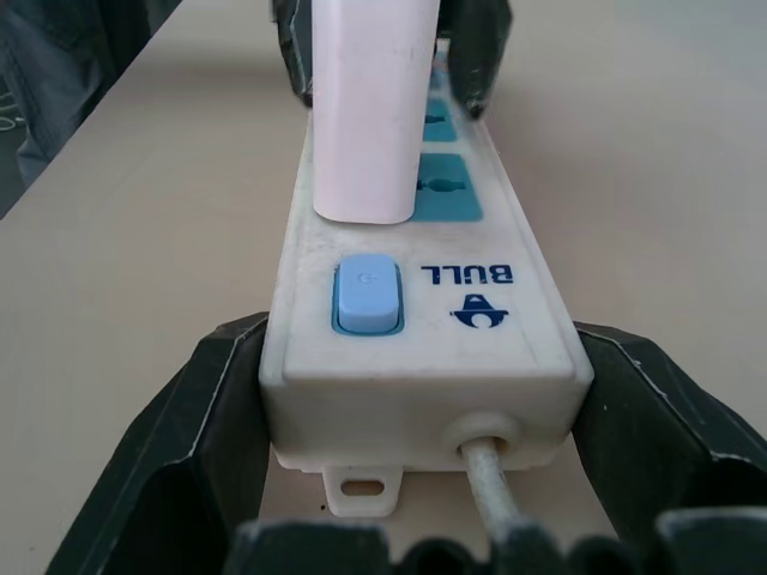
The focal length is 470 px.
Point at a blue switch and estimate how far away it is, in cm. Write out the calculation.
Location: (368, 304)
Edge pixels: (336, 294), (399, 294)
Apparent span = 399 - 336 = 63 px
Actual span: about 1.1 cm
Depth = focal length * actual span / apparent span = 470 * 1.1 / 63 = 8.2 cm
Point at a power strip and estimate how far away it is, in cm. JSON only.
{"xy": [472, 353], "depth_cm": 7.9}
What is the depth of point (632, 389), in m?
0.07
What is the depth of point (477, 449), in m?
0.08
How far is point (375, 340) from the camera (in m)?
0.08
